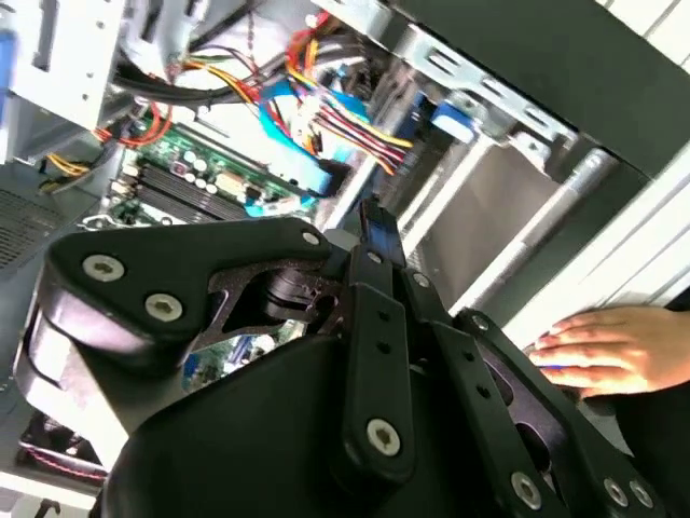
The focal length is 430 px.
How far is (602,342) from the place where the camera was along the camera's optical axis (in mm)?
414

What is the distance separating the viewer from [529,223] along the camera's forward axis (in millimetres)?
199

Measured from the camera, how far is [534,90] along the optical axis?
161 millimetres

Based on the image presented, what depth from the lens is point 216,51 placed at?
301 mm

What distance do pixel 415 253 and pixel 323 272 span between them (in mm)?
235

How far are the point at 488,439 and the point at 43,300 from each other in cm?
7.7

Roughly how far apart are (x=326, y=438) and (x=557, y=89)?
156mm

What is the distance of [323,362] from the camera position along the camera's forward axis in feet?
0.28

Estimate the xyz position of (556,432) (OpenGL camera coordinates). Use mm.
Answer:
(47, -39, -94)

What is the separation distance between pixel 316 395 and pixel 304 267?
41 millimetres

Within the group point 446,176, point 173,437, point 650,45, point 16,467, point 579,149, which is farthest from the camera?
point 16,467

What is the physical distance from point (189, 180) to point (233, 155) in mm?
40

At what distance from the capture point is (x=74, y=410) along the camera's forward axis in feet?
0.24

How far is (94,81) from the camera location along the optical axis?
17.2 cm

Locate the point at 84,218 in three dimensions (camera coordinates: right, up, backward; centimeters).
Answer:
(-21.3, 3.2, -34.8)

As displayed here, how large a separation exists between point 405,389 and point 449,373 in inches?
0.63

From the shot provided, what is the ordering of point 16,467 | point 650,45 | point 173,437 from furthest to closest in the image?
point 16,467
point 650,45
point 173,437

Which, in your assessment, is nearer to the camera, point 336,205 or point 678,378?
point 336,205

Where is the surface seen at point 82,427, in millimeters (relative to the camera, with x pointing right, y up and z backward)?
(-44, -29, -72)

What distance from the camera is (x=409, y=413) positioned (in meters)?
0.07

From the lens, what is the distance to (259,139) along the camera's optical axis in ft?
1.11

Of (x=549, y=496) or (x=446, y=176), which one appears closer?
(x=549, y=496)

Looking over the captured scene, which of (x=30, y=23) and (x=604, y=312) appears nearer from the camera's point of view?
(x=30, y=23)
